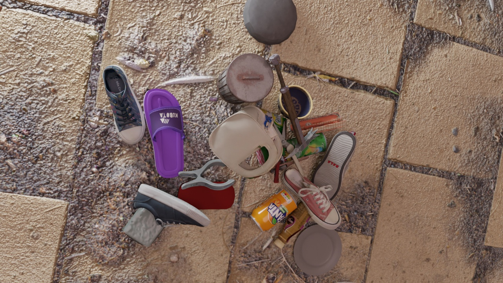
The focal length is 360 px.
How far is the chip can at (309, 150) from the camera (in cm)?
116.1
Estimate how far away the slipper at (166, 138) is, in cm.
104.8
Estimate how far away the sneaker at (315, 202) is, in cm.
113.7
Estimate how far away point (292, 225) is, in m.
1.152
